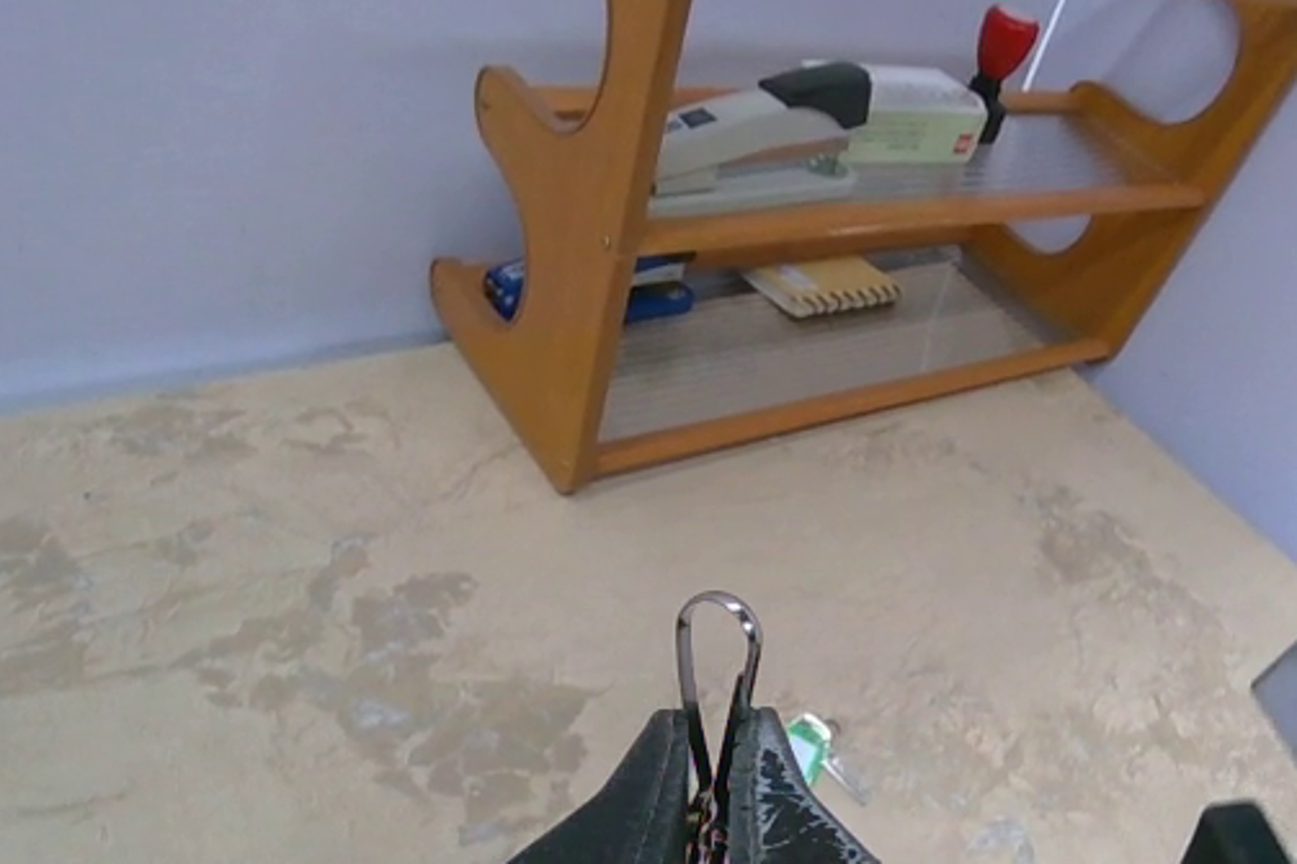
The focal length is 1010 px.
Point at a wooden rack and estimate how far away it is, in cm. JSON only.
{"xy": [573, 148], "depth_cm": 44.3}
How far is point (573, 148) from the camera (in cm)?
44.3
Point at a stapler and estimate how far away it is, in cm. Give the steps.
Position in the image: (756, 148)
Endpoints: (754, 89), (767, 204)
Apparent span = sqrt((767 - 754)^2 + (204 - 89)^2) = 116 px
Real span: about 5.4 cm
Distance = focal length * real span / apparent span = 1010 * 5.4 / 116 = 47.0 cm
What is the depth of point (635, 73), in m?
0.389
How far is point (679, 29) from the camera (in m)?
0.373
